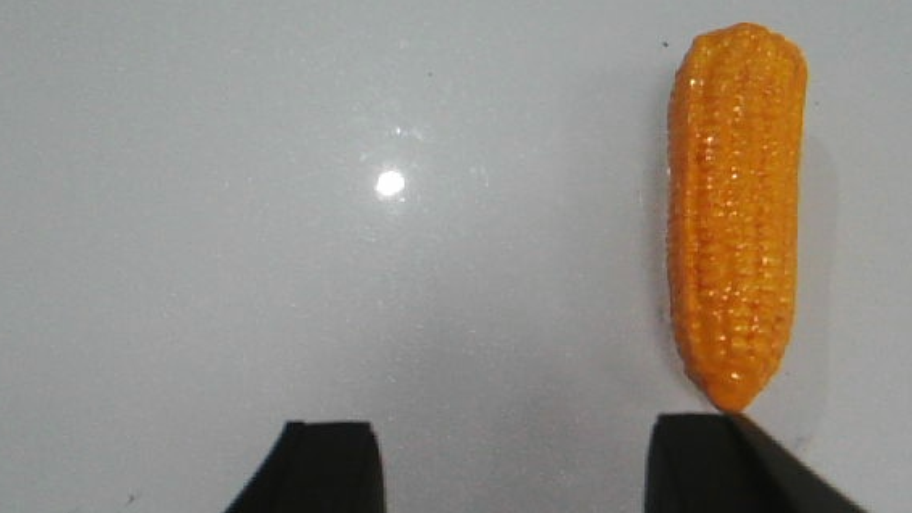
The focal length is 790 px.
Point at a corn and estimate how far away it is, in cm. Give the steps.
Location: (738, 91)
Edges: (670, 213), (797, 220)
Apparent size = √((797 - 670)² + (220 - 213)²) = 127 px
True size ≈ 4.1 cm
Depth = focal length × true size / apparent size = 790 × 4.1 / 127 = 25.5 cm
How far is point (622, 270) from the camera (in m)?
0.297
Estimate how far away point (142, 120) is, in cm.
35.5
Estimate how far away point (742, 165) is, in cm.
26.3
